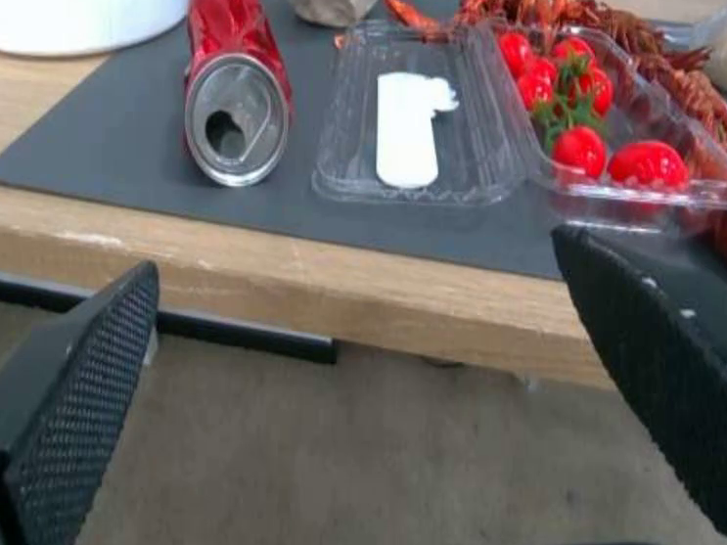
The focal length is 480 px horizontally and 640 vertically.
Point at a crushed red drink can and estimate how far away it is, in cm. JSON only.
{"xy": [236, 121], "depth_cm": 24.7}
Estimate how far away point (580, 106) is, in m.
0.29
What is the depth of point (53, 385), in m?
0.08
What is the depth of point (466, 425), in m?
1.07
